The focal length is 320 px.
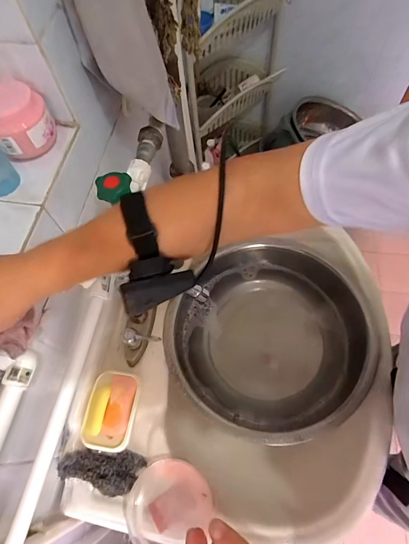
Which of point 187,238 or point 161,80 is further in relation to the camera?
point 161,80

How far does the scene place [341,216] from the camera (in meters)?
0.262

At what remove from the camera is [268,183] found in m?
0.284

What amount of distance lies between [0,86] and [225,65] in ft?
3.685

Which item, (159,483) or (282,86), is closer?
(159,483)

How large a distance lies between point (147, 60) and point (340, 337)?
591 mm

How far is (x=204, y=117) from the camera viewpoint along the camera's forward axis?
1188 mm

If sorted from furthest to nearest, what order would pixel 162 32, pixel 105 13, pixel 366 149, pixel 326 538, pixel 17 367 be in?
pixel 162 32 → pixel 326 538 → pixel 105 13 → pixel 17 367 → pixel 366 149

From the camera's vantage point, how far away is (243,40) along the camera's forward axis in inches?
45.07

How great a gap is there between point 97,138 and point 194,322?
0.430 m

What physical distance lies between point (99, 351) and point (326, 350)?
17.24 inches

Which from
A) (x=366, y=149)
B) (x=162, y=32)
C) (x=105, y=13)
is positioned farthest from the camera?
(x=162, y=32)

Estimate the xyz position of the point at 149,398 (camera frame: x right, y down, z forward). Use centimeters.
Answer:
(-9.9, 22.8, 58.3)

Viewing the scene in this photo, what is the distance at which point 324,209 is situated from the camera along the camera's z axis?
0.264 metres

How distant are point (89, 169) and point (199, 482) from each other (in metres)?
0.631

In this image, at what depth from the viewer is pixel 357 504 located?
0.508 m

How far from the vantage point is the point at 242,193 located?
11.54 inches

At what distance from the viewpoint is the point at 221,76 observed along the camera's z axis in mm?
1348

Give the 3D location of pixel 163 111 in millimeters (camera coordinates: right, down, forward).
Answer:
(-71, -283, 569)

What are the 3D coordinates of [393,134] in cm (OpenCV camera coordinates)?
(13.0, -9.4, 22.2)

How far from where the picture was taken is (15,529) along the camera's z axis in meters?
0.382

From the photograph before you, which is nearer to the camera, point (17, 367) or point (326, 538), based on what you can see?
point (17, 367)

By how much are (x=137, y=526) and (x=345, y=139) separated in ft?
1.904
